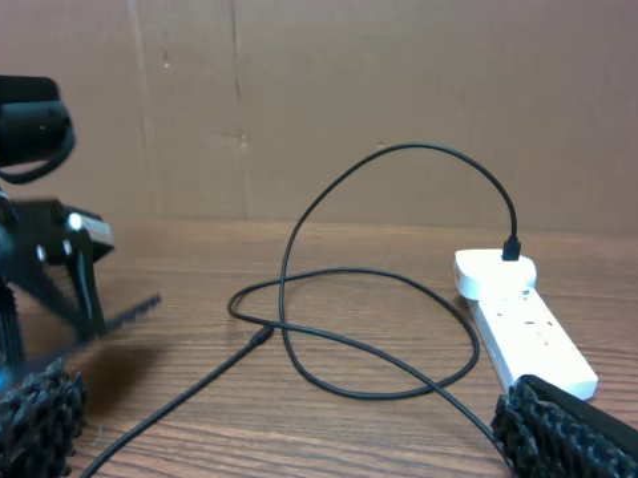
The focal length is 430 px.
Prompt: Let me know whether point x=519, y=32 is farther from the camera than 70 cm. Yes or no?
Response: no

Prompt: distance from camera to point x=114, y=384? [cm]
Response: around 34.4 cm

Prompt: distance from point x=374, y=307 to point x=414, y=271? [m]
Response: around 0.090 m

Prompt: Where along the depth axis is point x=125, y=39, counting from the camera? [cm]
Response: around 56.6 cm

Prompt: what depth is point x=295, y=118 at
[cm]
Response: around 58.4 cm

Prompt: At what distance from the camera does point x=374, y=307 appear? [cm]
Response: around 44.3 cm

